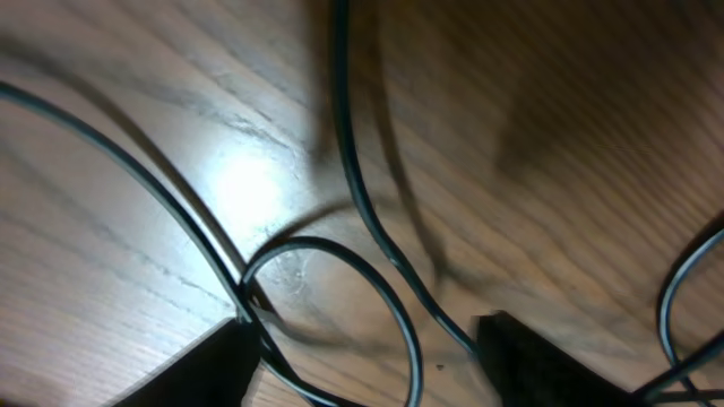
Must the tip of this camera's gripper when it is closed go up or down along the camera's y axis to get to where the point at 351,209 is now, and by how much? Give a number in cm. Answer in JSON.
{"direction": "up", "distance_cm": 3.2}

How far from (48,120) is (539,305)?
19.2cm

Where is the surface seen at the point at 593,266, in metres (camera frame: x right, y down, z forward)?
(0.093, 0.025, 0.148)

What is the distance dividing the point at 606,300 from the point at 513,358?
0.110 metres

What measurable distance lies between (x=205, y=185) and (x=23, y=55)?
6.0 cm

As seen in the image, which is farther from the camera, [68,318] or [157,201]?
[68,318]

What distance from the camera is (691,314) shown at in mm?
164

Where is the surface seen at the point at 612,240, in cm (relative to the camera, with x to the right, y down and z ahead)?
(9.6, 1.4, 14.2)

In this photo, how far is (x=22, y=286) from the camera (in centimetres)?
14.3

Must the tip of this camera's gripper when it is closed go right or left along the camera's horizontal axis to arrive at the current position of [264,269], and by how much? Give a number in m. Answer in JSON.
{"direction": "left", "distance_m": 0.039}

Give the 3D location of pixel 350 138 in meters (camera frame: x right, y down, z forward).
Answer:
(-0.005, -0.021, 0.118)

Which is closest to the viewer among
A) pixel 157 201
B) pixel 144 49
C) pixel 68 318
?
pixel 144 49

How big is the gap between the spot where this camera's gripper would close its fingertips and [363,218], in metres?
0.045

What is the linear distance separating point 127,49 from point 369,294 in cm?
11.7

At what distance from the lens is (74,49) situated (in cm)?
10.3

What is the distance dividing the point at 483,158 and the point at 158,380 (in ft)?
0.353

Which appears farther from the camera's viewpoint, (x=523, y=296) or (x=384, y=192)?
(x=523, y=296)

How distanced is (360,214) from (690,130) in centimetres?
11.5

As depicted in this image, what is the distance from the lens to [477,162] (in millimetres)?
125

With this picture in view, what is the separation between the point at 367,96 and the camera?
0.113 meters

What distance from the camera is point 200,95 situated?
11.1 centimetres

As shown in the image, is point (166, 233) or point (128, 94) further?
point (166, 233)

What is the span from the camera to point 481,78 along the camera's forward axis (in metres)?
0.112

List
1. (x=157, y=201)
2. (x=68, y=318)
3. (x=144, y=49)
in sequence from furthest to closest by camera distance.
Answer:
1. (x=68, y=318)
2. (x=157, y=201)
3. (x=144, y=49)

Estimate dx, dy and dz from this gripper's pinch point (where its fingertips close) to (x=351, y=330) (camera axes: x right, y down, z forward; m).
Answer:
(-0.005, 0.022, 0.065)

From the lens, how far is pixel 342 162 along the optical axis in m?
0.122

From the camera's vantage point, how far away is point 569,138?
122 millimetres
